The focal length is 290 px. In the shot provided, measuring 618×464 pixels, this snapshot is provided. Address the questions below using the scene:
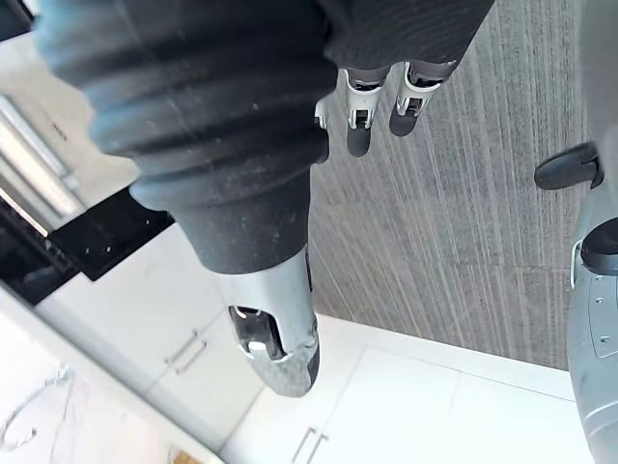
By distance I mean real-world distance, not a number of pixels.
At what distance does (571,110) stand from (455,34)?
61.7cm

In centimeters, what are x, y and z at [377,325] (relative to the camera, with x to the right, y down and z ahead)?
(31.5, 34.3, 121.6)

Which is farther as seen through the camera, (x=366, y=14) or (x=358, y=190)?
(x=358, y=190)

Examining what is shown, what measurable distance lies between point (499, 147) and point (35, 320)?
1.224 metres

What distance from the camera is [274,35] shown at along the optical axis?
0.151 feet

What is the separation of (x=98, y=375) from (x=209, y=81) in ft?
3.754

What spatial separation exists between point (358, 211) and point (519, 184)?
0.397 m

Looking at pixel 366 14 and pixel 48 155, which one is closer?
pixel 366 14

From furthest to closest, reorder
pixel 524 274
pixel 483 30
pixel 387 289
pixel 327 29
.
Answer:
pixel 387 289
pixel 524 274
pixel 483 30
pixel 327 29

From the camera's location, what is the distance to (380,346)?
1.285 metres

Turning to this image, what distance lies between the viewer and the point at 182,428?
112.4 cm

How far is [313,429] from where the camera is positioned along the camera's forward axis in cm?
107.1

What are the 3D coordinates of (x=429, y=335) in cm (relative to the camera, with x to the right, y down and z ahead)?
(47.0, 34.3, 107.8)

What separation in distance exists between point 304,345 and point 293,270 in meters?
0.023

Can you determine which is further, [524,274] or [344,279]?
[344,279]

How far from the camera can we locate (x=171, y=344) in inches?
42.79

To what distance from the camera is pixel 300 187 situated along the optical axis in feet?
0.200

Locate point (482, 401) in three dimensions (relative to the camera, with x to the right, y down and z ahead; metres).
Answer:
(0.591, 0.519, 0.955)

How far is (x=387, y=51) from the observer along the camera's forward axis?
0.079 meters

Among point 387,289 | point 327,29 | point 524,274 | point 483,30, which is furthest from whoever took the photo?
point 387,289

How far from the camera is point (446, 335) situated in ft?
3.365

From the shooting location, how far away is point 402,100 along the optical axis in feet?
0.504

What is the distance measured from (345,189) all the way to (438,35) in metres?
0.803
